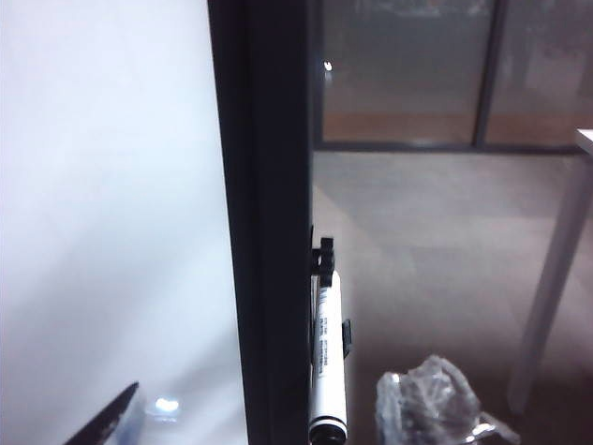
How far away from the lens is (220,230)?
0.648ft

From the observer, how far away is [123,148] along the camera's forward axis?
0.181m

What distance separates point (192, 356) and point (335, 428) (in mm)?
94

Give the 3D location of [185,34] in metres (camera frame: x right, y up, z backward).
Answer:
(-0.041, 0.070, -0.160)

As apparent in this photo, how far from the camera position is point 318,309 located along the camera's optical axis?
0.778 ft

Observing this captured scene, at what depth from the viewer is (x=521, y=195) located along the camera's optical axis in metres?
2.291

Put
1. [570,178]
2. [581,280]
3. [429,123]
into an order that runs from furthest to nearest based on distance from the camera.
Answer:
1. [429,123]
2. [581,280]
3. [570,178]

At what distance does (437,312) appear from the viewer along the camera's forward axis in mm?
1483

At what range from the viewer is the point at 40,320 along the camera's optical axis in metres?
0.228

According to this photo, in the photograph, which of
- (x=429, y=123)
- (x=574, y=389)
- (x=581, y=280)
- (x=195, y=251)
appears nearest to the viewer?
(x=195, y=251)

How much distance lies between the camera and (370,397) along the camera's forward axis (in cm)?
119.1

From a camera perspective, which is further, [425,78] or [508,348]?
[425,78]

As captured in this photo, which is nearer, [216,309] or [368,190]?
[216,309]

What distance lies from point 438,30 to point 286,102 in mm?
2755

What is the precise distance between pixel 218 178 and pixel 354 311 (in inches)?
54.26

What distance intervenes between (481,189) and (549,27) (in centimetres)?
105.1

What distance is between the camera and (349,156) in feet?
9.401

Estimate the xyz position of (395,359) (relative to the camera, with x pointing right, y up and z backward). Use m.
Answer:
(0.304, -0.418, -1.304)

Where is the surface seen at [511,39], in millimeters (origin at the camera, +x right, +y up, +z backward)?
(1269, 1081, -2512)

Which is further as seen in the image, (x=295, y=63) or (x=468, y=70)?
(x=468, y=70)

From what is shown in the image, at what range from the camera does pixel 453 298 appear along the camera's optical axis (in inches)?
60.94

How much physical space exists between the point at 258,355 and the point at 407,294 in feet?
4.691

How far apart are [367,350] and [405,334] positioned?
0.146 metres
